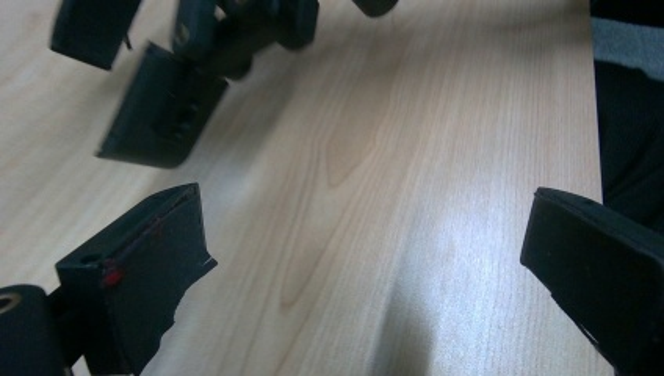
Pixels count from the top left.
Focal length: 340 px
Input: What distance is there between the point at (257, 253) and the point at (368, 88), in cm? Format: JSON
Output: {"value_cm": 11.2}
Input: Depth to the point at (58, 41), please. Report lengths in cm. Format: JSON
Output: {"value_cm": 14.1}
Input: Tell me how far it is between the point at (79, 124) and the point at (597, 249). Report lengths in cm. Format: JSON
Output: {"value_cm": 21.9}
Input: Please report how much more distance separates the camera from the point at (79, 124) than from the point at (257, 253). Report lengths in cm. Format: JSON
Output: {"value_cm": 3.2}
